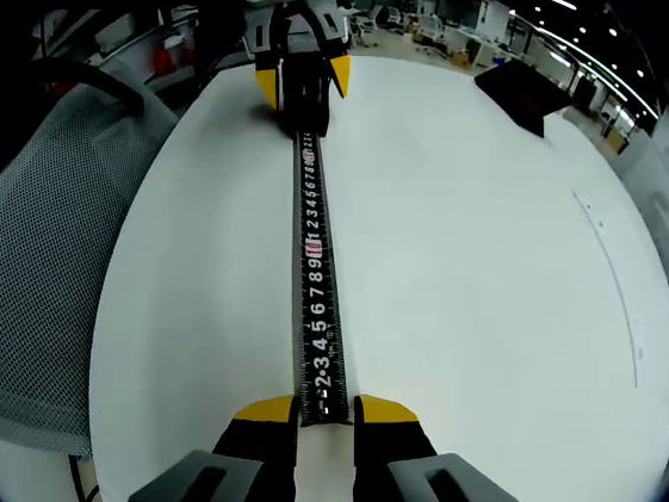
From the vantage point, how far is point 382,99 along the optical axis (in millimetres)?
297

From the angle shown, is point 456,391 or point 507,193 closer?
point 456,391

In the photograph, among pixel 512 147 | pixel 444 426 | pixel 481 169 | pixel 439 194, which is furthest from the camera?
pixel 512 147

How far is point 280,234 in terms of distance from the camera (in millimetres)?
175

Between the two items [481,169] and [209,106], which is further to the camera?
[209,106]

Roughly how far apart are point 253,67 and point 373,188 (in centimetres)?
43.1

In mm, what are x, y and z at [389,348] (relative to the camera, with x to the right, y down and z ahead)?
(32, 56, 136)

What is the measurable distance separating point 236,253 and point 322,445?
13.4 centimetres

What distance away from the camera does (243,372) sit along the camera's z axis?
125mm

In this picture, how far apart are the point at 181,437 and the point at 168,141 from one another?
32.4cm

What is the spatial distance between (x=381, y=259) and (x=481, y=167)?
0.174m

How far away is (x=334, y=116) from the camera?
0.264 meters

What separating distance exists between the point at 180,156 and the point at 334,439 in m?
0.298

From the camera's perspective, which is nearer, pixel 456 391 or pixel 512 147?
pixel 456 391

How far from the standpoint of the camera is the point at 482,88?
393mm

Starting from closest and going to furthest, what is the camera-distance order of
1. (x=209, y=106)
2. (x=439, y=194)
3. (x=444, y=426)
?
(x=444, y=426)
(x=439, y=194)
(x=209, y=106)

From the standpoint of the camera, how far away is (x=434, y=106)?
30.0 centimetres

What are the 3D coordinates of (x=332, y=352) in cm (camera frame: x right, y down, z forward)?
(-0.1, 5.3, 12.4)

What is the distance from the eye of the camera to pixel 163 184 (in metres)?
0.208

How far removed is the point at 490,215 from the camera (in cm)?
19.5

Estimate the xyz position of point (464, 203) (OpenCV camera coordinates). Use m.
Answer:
(0.114, -0.044, 0.199)

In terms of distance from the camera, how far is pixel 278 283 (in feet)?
0.510

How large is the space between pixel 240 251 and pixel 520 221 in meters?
0.248
